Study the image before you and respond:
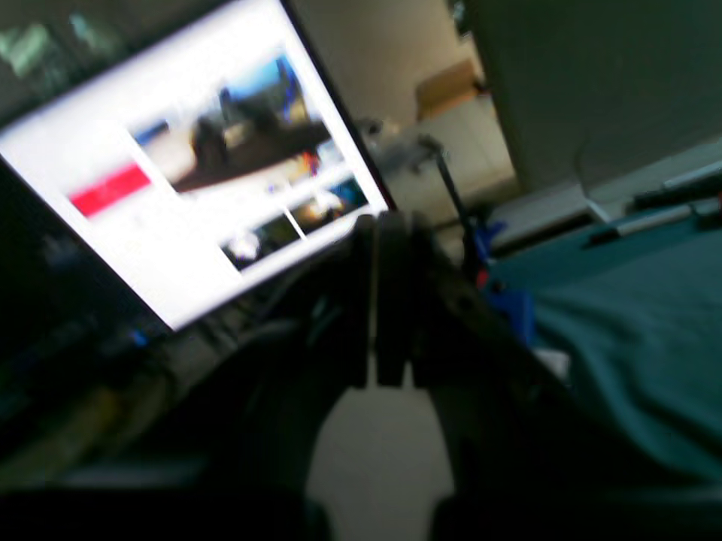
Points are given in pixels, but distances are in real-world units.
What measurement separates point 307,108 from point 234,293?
309 millimetres

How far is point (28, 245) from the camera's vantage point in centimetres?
60.4

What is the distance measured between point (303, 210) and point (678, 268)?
1.732 feet

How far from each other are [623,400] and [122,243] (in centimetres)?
68.4

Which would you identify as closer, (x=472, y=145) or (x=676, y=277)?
(x=676, y=277)

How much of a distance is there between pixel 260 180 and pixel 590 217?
55.0 centimetres

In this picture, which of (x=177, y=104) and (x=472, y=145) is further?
(x=472, y=145)

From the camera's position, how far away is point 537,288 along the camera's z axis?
0.626m

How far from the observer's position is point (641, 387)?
1.416 feet

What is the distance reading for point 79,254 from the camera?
61.6 cm

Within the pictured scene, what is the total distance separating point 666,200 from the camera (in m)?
0.614

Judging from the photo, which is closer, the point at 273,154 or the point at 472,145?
the point at 273,154

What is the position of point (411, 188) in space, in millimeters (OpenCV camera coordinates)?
(143, -228, 1131)

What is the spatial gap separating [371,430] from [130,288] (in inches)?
16.76

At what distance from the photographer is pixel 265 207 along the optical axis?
0.612 meters

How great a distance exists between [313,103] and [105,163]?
0.931ft

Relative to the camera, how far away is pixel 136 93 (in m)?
0.525

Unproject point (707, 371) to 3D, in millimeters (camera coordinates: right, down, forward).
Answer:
(371, 109, 407)

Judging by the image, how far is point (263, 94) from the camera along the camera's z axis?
53.7 centimetres

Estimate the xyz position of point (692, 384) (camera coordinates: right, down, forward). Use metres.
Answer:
(0.354, 0.122, 0.407)

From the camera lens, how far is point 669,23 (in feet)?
1.848
